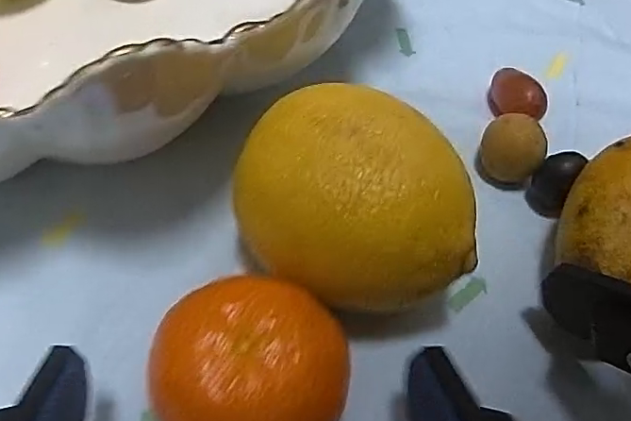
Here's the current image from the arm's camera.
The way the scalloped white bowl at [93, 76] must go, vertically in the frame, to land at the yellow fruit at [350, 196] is down.
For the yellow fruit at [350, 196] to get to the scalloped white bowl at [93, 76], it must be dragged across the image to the left.
